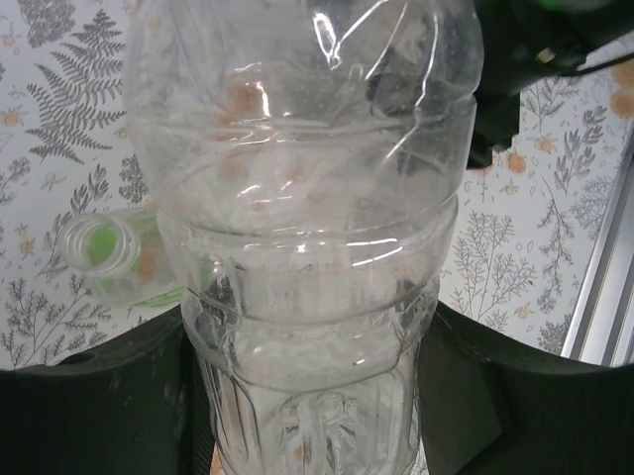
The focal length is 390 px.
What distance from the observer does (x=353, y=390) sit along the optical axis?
0.081m

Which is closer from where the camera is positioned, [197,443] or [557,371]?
[557,371]

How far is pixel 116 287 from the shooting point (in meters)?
0.208

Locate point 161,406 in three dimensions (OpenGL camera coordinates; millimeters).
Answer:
(-32, -36, -82)

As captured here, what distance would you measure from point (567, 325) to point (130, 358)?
15.54 inches

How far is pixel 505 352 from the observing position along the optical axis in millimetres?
77

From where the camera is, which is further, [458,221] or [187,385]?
[458,221]

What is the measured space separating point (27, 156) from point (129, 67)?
0.123 m

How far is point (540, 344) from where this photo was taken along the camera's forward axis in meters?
0.351

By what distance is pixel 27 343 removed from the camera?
317mm

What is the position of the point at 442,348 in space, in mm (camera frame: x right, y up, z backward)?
(31, -26, -92)

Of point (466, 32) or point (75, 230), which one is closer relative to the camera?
point (466, 32)

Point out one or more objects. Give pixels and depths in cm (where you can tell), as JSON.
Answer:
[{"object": "plain clear bottle", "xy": [307, 228]}, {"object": "green-tinted bottle", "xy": [109, 259], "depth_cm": 19.1}]

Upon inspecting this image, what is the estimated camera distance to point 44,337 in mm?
319

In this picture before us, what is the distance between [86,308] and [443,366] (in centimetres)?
32.5

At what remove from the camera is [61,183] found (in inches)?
13.51

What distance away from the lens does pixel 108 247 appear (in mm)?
190

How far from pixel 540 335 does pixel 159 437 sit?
365 millimetres
